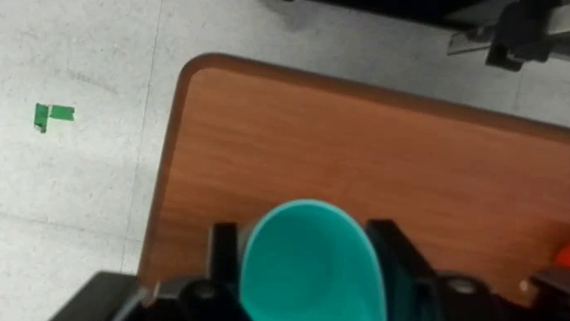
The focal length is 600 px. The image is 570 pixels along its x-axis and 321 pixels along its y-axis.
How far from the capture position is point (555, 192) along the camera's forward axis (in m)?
0.314

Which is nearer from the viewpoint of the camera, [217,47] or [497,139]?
[497,139]

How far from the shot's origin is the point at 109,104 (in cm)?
103.3

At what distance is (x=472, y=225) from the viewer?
1.034ft

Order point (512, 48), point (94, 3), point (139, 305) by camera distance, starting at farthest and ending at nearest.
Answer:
point (94, 3)
point (512, 48)
point (139, 305)

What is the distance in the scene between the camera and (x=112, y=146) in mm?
1040

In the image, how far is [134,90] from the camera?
1.031 metres

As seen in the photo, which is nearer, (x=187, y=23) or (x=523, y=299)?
(x=523, y=299)

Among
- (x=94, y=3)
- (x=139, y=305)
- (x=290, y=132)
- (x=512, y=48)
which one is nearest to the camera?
(x=139, y=305)

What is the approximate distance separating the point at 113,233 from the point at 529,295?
85.7cm

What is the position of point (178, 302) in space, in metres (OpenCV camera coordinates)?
(-0.022, 0.030, 0.124)

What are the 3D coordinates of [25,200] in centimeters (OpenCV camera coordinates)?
(-47.1, 7.1, 104.6)

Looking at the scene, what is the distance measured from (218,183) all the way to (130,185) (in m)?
0.781

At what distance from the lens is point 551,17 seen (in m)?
0.382

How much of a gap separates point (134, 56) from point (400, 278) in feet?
3.114

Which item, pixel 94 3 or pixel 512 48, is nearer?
pixel 512 48

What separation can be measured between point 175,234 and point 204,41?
0.759m

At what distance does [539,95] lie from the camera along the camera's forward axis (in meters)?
1.059

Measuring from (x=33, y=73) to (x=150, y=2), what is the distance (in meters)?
0.241

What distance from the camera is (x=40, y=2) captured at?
1008 millimetres

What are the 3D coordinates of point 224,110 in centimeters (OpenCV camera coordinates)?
(-3.1, -2.5, 30.4)

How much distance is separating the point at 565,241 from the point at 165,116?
80.8 centimetres

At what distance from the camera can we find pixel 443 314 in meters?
0.120
